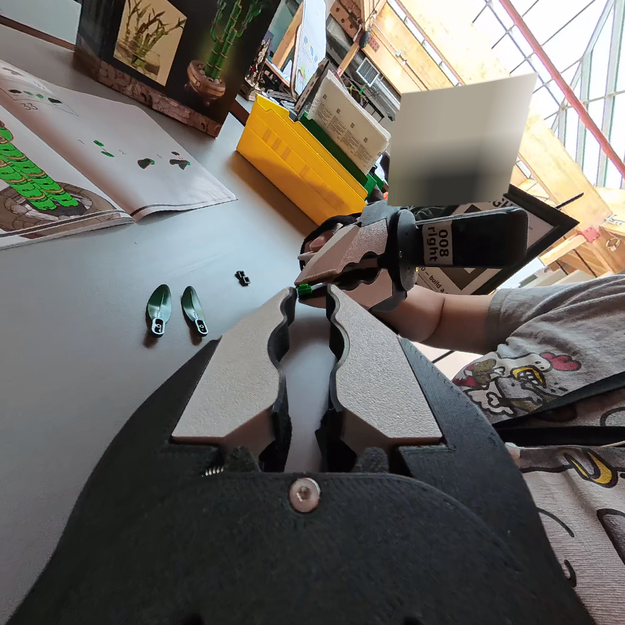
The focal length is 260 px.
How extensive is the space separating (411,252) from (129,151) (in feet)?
1.02

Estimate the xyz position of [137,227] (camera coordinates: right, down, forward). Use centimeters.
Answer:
(-15.0, -7.3, 22.4)

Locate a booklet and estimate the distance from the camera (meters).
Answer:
[351, 131], 0.755 meters

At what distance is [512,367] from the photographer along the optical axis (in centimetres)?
29.3

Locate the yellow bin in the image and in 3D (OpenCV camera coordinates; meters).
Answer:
[297, 162], at (-0.029, -0.291, 0.509)

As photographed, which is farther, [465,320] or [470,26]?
[470,26]

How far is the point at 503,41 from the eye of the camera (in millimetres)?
4807

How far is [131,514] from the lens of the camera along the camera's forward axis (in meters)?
0.05

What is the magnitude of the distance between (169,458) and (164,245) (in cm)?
21.7

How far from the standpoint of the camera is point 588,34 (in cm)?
444.6

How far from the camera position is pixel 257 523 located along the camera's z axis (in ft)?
0.15

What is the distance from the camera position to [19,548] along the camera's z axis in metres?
0.09

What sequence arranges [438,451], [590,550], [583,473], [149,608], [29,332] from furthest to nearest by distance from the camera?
1. [583,473]
2. [590,550]
3. [29,332]
4. [438,451]
5. [149,608]

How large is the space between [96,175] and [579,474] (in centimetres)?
45.2

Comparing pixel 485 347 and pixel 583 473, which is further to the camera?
pixel 485 347

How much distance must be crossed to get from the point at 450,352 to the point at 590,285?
2325mm

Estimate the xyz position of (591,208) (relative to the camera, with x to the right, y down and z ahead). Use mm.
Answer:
(5228, -1956, 4917)

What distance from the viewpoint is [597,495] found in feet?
0.60

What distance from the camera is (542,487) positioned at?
0.674ft
